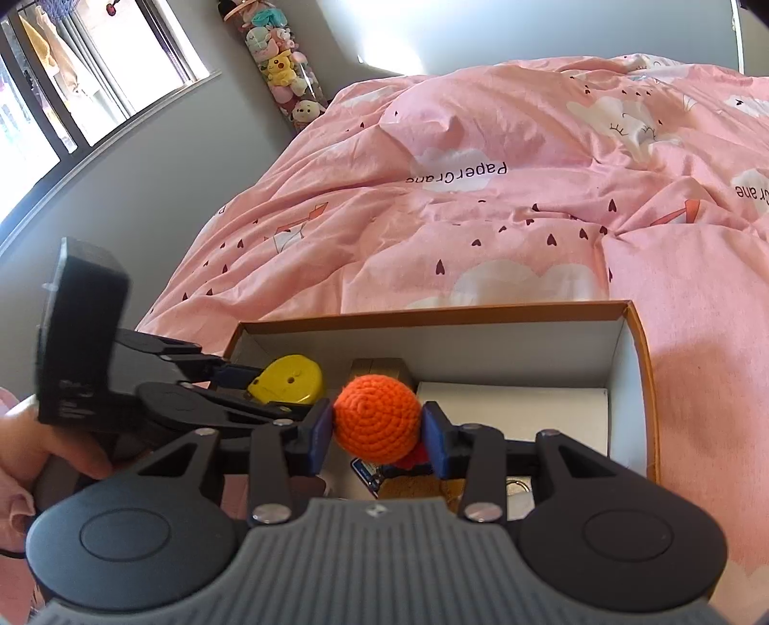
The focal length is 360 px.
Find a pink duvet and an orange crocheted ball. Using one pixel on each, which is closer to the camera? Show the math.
Pink duvet: at (556, 179), depth ≈ 41.1 cm
Orange crocheted ball: at (378, 413), depth ≈ 13.1 cm
Depths: 13.1 < 41.1
Answer: orange crocheted ball
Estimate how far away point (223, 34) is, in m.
1.370
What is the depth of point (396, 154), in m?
0.568
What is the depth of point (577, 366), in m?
0.232
